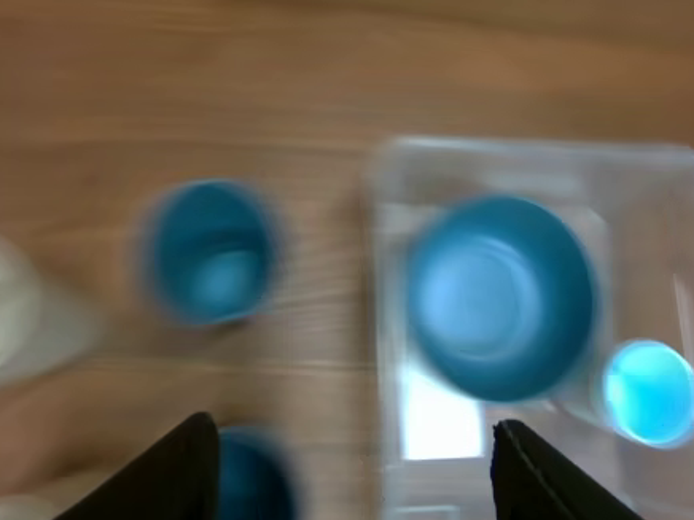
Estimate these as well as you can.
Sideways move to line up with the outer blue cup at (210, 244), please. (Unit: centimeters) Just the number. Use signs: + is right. -11.9
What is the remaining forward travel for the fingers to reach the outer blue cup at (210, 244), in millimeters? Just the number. 303
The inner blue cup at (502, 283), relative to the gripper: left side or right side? right
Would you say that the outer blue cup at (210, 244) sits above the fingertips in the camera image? yes
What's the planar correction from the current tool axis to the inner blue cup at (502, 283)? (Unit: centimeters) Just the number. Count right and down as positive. 13.3, 16.4
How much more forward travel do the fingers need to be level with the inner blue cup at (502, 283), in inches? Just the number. 13.9
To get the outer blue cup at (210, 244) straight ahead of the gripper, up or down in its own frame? down
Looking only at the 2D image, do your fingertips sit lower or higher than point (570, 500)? higher
